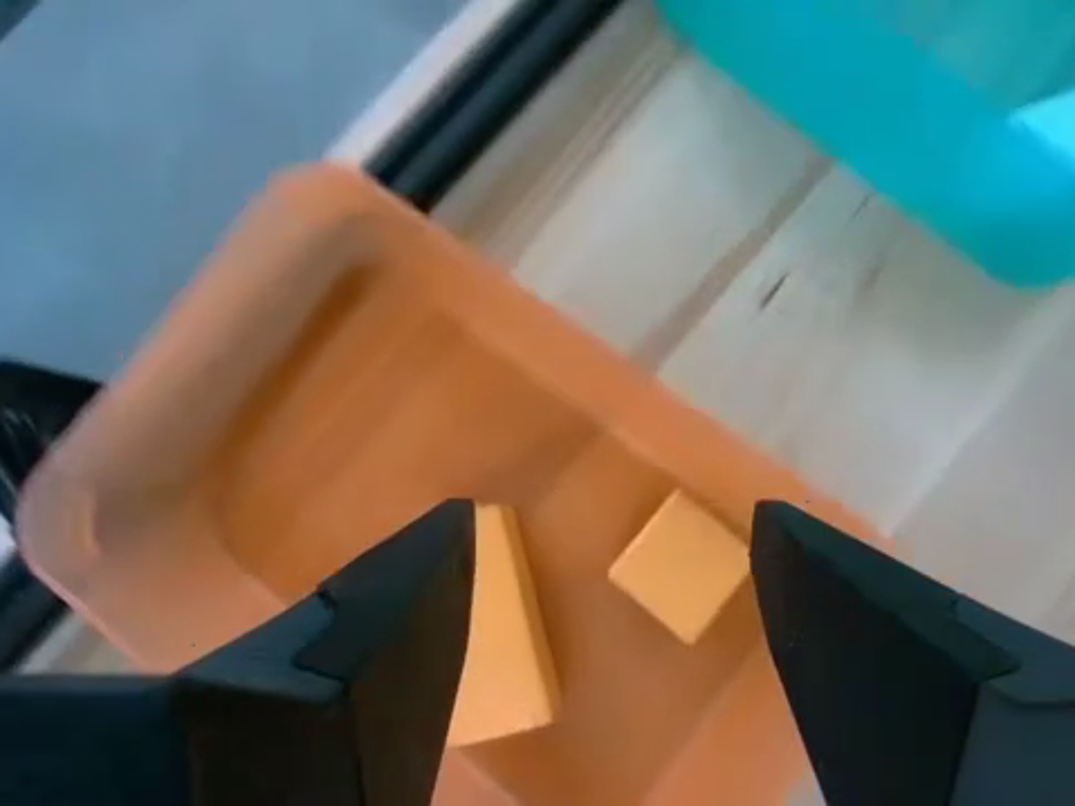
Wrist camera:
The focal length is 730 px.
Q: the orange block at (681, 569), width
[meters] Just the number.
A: 0.028
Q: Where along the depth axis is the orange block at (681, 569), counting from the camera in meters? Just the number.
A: 0.195
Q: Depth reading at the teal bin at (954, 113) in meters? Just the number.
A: 0.181
